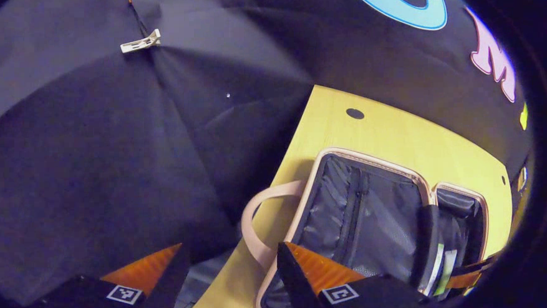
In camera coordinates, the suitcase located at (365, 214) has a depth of 10.8in.
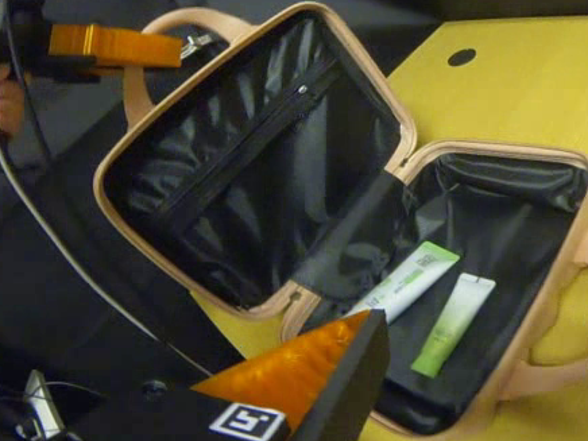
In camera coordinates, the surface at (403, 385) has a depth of 14.7in.
